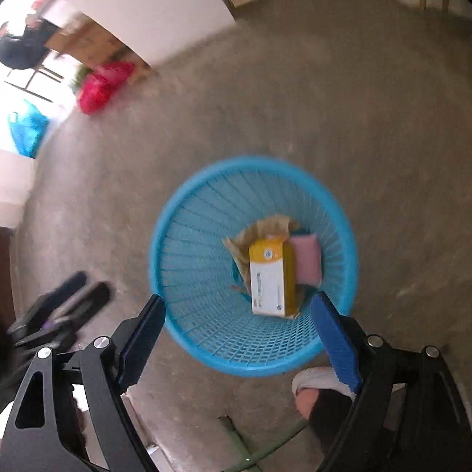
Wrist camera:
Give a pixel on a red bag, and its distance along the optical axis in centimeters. (x=103, y=86), 67.1cm
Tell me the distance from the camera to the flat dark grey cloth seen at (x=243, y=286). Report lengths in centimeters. I can't find the flat dark grey cloth in this picture.
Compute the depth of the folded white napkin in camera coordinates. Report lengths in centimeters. I can't spot any folded white napkin.
